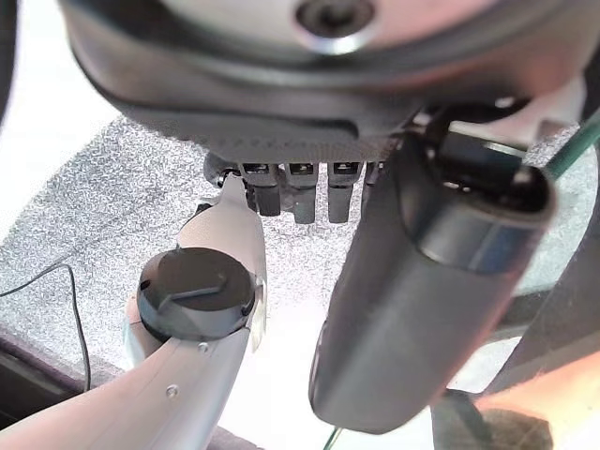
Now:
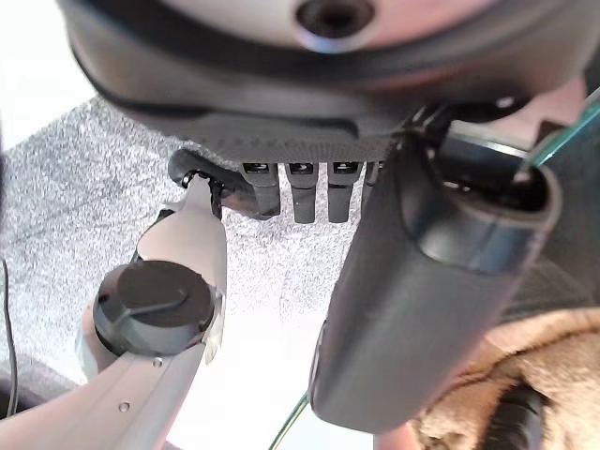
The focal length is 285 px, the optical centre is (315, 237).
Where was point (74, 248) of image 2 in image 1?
[127, 255]
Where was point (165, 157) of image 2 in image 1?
[199, 160]
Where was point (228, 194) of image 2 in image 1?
hidden
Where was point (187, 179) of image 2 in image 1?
[222, 178]
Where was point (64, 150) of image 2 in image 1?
[107, 164]
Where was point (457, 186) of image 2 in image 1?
on the gripper
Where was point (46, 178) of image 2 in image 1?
[95, 192]
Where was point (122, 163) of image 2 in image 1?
[161, 170]
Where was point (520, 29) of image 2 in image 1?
on the gripper
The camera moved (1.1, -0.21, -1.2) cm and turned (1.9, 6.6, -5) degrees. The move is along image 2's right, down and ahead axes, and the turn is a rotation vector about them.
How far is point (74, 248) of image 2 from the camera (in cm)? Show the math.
Same point in image 1: (127, 255)
Lens distortion: small
Without the rotation = (127, 255) rotated by (-1.9, -6.6, 5) degrees = (74, 247)
Disparity in y = 247 - 248 = -1 px, too small to triangulate
Depth ~ 63.2 cm
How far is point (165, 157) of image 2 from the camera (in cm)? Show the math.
Same point in image 1: (199, 160)
Lens distortion: small
Without the rotation = (199, 160) rotated by (-1.9, -6.6, 5) degrees = (167, 154)
Disparity in y = 154 - 157 = -3 px, too small to triangulate
Depth ~ 54.6 cm
